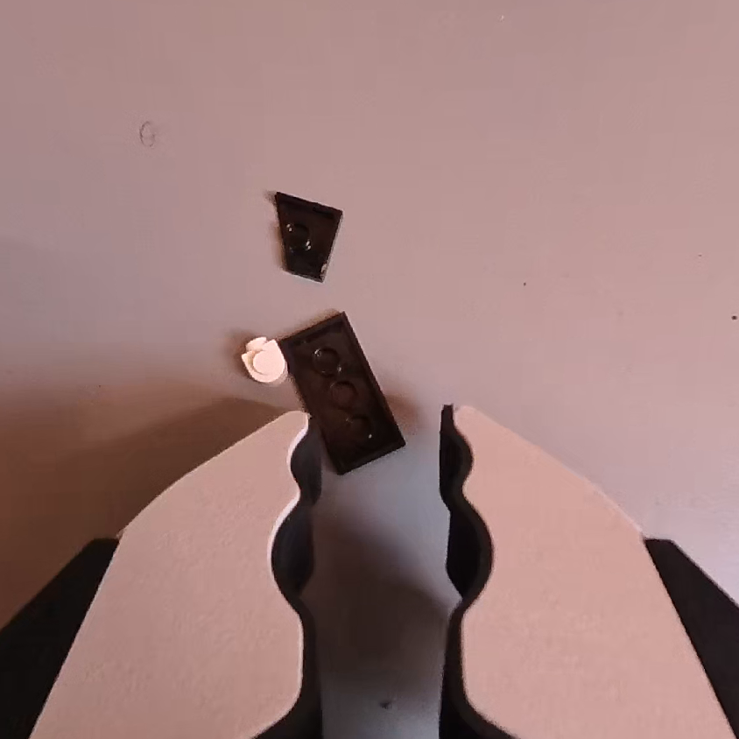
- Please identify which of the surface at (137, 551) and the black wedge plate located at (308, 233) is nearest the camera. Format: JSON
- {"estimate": "surface at (137, 551)"}
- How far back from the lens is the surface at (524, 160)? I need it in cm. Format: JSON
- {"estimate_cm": 16.4}
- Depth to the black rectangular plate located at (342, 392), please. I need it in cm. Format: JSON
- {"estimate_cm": 15.5}
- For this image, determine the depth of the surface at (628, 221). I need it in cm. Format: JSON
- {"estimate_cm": 16.1}
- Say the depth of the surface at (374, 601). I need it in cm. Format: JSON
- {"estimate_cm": 14.7}
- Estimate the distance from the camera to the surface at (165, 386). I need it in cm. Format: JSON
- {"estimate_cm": 15.7}
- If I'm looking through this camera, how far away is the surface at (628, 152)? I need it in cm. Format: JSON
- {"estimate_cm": 16.4}
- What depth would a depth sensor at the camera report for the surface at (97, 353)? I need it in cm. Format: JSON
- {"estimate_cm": 15.9}
